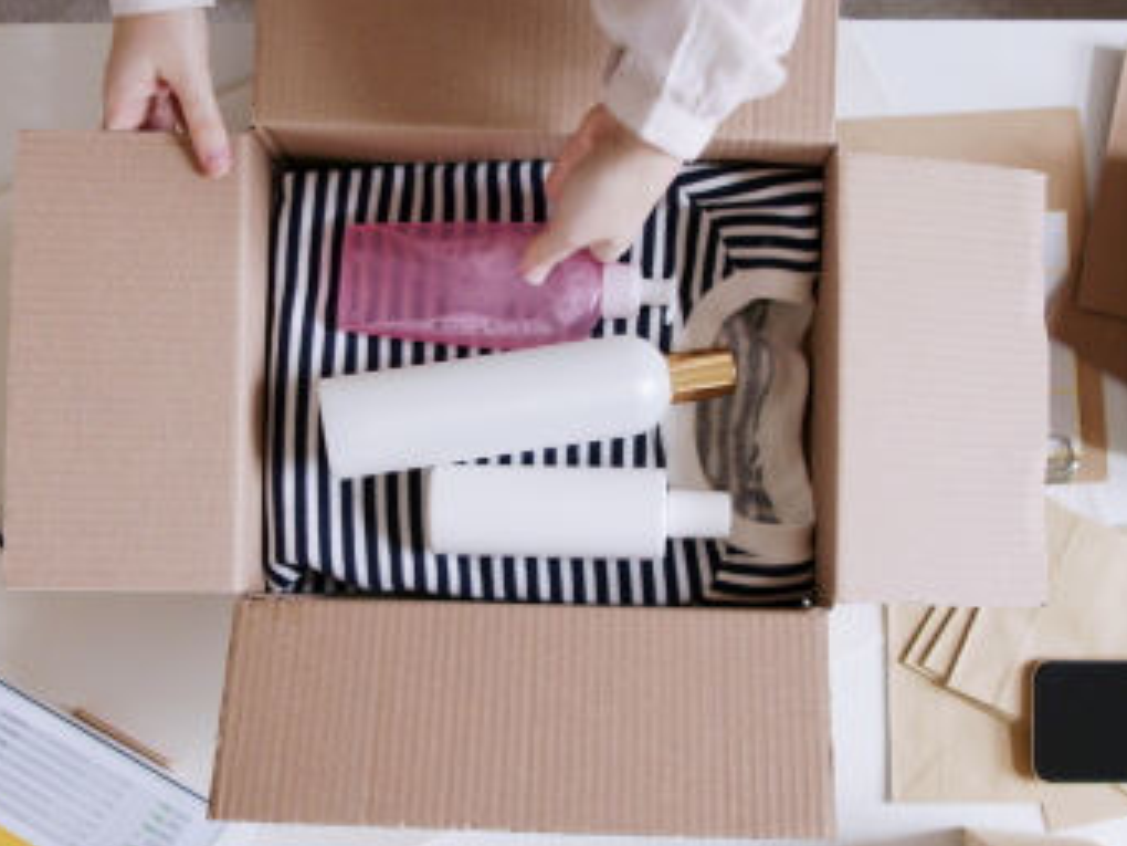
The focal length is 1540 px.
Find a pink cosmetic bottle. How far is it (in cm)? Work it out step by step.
Position in the image: (478, 286)
Endpoints: (339, 277), (667, 300)
Size in pixels = sqrt((667 - 339)^2 + (300 - 277)^2) = 329 px
True size: about 18.0 cm
Depth = focal length * true size / size in pixels = 1540 * 18.0 / 329 = 84.3 cm
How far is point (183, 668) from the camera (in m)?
0.990
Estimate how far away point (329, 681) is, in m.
0.778
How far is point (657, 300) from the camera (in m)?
0.839
